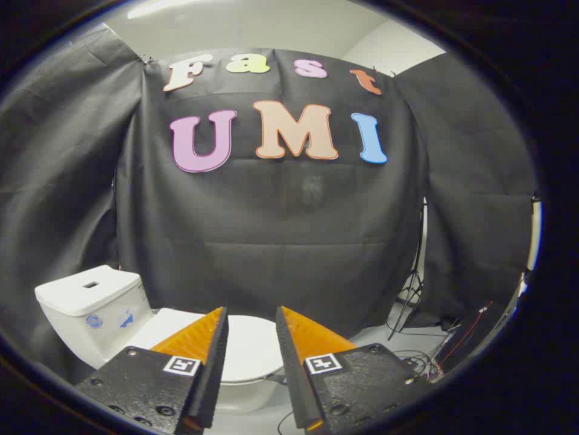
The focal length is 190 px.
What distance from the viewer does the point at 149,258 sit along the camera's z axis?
23.97 inches

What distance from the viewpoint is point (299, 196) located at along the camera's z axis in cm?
69.4

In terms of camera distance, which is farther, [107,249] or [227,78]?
[227,78]

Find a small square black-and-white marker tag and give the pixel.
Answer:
(182,365)

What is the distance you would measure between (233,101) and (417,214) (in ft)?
3.362

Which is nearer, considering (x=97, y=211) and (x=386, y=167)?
(x=97, y=211)

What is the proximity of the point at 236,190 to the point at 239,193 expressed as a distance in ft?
0.055

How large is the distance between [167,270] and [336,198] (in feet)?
2.365

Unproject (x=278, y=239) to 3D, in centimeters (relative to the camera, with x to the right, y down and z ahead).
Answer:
(-3.8, 8.7, 67.1)

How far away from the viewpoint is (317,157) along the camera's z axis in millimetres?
718

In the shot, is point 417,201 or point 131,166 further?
point 417,201

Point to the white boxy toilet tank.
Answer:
(92,308)

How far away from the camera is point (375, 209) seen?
2.367 ft

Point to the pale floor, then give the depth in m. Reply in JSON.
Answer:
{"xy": [379, 338], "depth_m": 0.641}

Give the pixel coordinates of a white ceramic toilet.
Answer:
[240, 396]

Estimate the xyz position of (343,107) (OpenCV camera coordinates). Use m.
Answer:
(0.283, -0.591, 0.758)

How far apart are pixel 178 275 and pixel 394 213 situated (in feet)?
2.980

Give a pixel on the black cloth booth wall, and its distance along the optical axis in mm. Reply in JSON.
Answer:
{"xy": [276, 241], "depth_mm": 670}

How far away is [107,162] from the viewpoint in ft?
1.636

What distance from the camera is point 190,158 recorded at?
2.141 ft

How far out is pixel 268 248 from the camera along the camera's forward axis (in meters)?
0.665

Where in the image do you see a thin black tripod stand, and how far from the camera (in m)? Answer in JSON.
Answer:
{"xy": [412, 284], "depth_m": 0.712}

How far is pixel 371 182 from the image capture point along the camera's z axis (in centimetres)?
74.3
